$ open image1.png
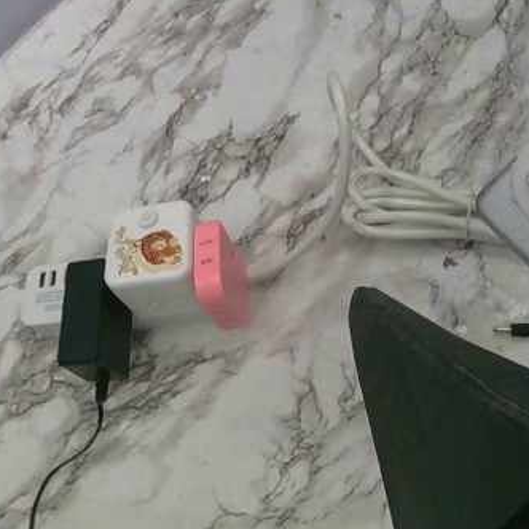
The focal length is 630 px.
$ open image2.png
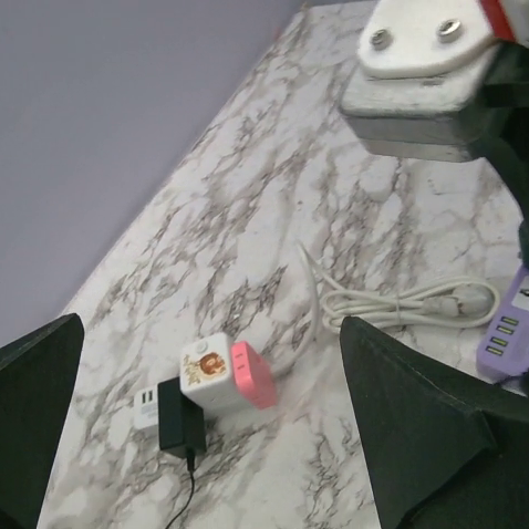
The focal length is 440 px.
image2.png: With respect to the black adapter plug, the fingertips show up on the right side of the frame.
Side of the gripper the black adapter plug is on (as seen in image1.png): left
